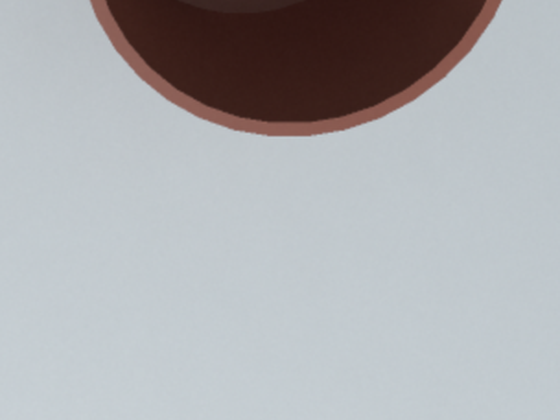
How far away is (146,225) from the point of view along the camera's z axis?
379 millimetres

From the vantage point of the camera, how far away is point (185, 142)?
0.371m

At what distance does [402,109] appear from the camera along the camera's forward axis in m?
0.376

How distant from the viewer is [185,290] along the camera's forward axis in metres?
0.389

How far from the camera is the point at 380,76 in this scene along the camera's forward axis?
278mm

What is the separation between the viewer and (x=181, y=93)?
0.850 feet

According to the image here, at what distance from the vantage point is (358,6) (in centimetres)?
32.5

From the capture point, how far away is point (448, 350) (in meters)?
0.409

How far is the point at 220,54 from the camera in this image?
0.309m
